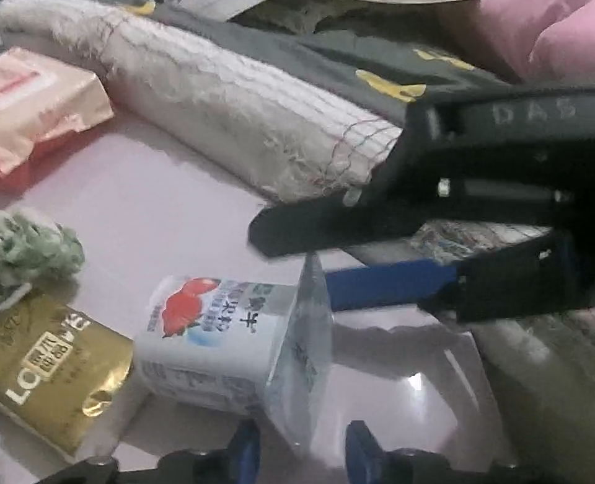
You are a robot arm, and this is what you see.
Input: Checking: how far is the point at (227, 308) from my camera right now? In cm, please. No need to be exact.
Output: 13 centimeters
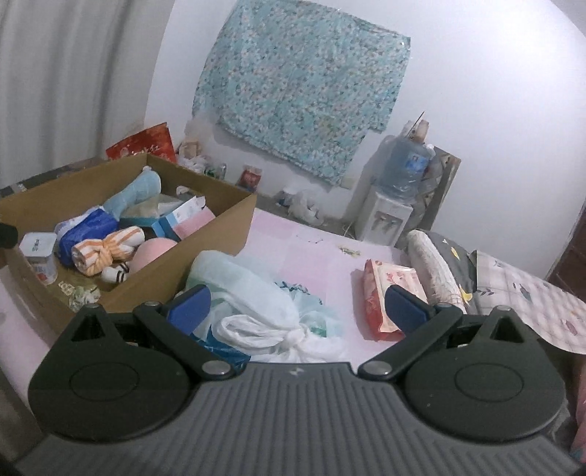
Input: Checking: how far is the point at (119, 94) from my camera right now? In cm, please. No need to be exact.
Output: 130 centimeters
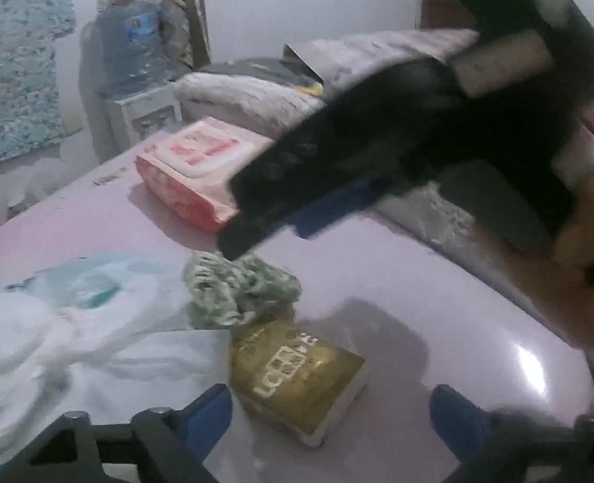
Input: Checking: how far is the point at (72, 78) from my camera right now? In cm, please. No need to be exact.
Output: 142 centimeters
